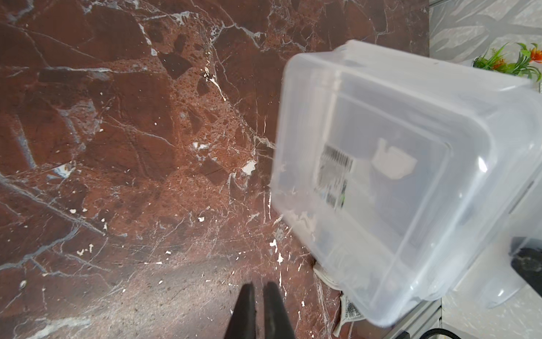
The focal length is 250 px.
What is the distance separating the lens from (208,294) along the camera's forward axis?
10.58 inches

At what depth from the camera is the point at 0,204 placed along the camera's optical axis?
0.164 m

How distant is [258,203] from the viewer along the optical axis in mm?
306

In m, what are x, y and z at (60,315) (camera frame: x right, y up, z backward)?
(-0.163, -0.106, -0.189)

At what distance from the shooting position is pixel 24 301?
175 millimetres

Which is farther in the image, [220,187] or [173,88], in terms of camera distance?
[220,187]

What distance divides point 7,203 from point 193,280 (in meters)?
0.162

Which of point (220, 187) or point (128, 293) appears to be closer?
point (128, 293)

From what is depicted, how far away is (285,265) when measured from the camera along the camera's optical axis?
34.0cm

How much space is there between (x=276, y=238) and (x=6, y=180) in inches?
10.31

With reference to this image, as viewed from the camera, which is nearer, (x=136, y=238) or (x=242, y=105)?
(x=136, y=238)

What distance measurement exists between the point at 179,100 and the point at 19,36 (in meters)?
0.119

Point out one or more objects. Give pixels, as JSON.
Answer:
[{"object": "barcode sticker", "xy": [334, 173]}]

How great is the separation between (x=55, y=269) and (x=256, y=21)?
30.4 centimetres

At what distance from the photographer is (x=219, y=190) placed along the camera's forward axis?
0.892 feet

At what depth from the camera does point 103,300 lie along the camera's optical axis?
0.678 feet

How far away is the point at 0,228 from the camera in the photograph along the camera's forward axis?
0.165m

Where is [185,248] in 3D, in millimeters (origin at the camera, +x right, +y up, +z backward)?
(-87, -75, -249)
